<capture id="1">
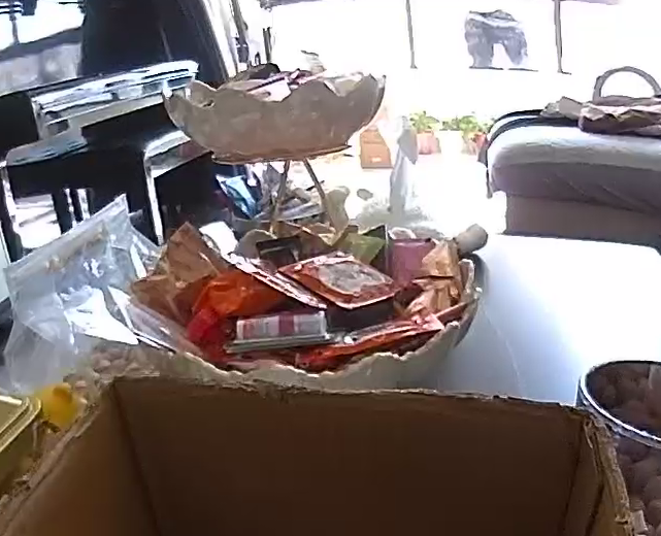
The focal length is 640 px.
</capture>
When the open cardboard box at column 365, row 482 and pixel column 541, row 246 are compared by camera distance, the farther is pixel column 541, row 246.
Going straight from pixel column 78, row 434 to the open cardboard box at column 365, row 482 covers 13.5 cm.
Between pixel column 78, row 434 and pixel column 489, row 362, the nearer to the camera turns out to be pixel column 78, row 434.
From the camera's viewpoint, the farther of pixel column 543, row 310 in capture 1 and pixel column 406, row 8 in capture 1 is pixel column 406, row 8 in capture 1.
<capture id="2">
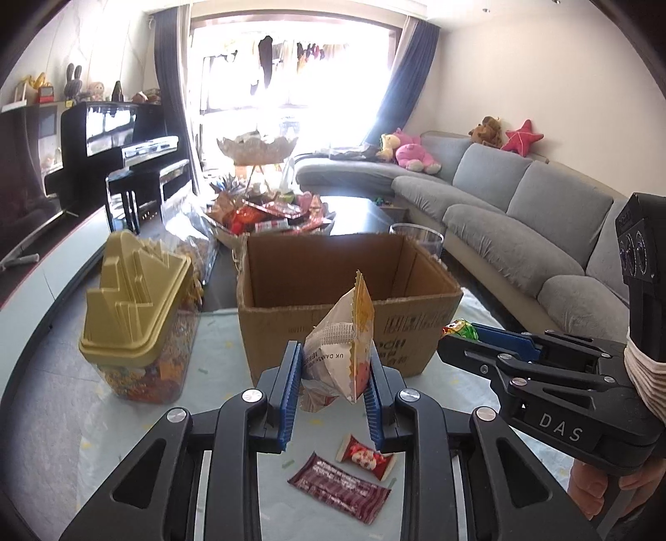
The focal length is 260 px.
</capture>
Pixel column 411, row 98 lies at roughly 216.1 cm from the camera.
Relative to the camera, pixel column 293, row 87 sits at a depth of 309.6 cm.
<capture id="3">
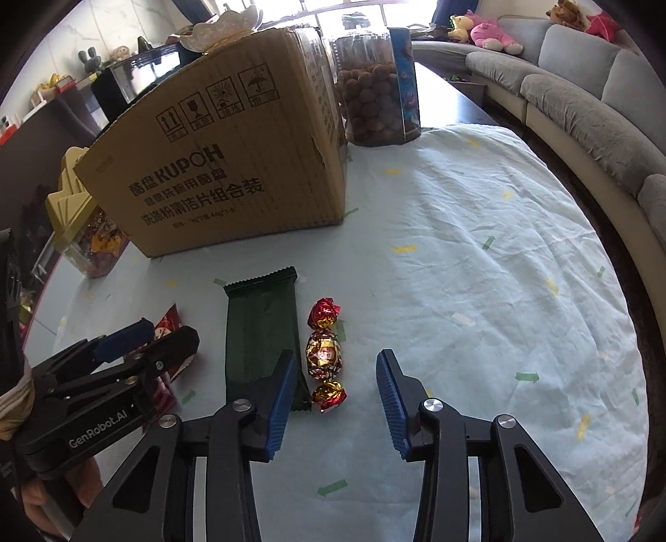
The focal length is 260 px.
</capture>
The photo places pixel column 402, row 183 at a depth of 20.8 cm.
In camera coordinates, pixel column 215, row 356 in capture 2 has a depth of 32.9 cm.
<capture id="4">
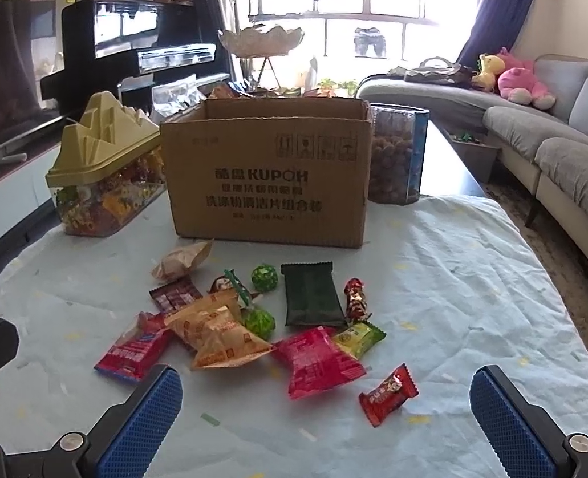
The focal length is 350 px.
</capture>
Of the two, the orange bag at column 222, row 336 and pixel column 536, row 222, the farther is pixel column 536, row 222.
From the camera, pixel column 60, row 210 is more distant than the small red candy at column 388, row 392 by 22.9 cm.
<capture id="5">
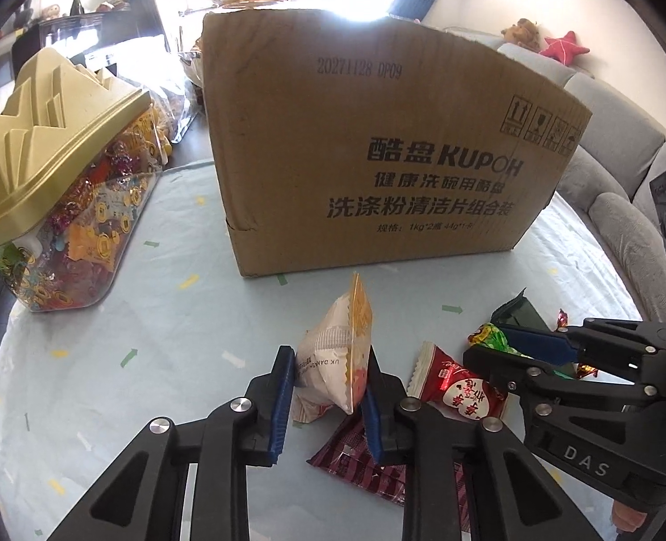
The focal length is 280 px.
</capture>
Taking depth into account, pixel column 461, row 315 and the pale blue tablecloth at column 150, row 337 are 19.7 cm apart.
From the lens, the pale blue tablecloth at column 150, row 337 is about 13.5 cm away.
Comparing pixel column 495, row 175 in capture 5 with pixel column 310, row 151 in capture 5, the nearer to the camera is pixel column 310, row 151 in capture 5.
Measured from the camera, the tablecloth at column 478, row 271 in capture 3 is 14.6 cm away.
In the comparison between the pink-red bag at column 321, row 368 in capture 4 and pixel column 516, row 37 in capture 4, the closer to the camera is the pink-red bag at column 321, row 368 in capture 4.
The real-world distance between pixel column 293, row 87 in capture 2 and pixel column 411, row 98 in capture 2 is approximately 200.7 cm.
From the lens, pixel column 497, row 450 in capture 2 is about 4.8 cm away.
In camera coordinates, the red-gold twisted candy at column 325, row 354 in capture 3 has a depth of 12.1 cm.
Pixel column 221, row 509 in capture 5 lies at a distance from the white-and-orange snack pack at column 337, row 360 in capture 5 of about 5.5 cm.
